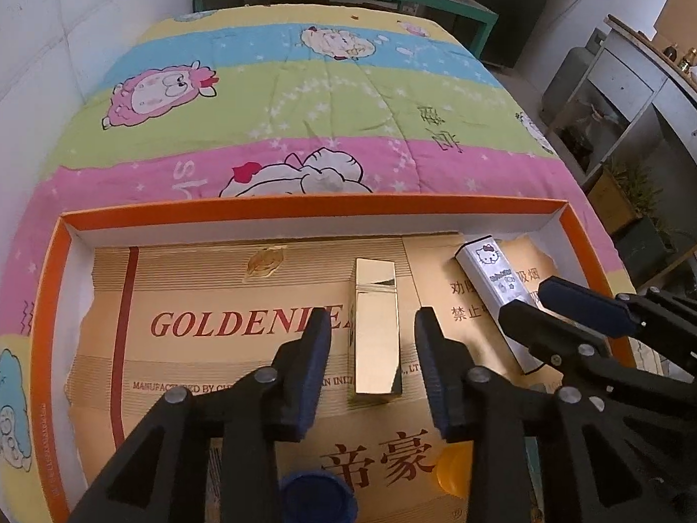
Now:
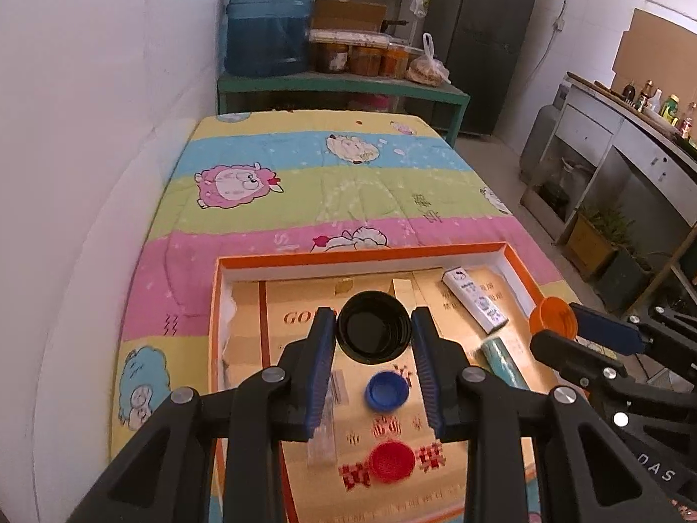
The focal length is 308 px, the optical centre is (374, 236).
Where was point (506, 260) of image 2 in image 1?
[561, 230]
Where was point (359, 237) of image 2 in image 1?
[314, 166]
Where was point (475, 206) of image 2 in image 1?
[512, 135]
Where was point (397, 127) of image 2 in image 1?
[404, 26]
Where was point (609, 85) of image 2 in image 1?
[648, 41]
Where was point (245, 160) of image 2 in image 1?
[183, 59]
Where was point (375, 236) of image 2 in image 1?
[342, 164]
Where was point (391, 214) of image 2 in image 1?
[378, 131]
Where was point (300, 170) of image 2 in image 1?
[250, 66]
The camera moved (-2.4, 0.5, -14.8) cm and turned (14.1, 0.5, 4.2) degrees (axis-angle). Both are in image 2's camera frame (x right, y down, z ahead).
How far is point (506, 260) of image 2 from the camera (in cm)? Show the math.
In image 1: (561, 230)
Lens distortion: too large to triangulate
Depth ≈ 32.3 cm
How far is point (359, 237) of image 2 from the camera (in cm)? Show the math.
In image 1: (314, 166)
Lens distortion: small
With the camera's turn undone = (314, 166) rotated by (-14.1, -0.5, -4.2) degrees = (310, 247)
Shift in x = 310 - 359 = -49 px
Pixels from centre = 310 - 374 = -64 px
Depth = (focal length · move right - pixels from centre · move ahead) / shift = (308 · (-2.4) - (-64) · (-14.8)) / (-49) = (-739.2 - 947.2) / (-49) = -1686.4 / (-49) = 34.4 cm
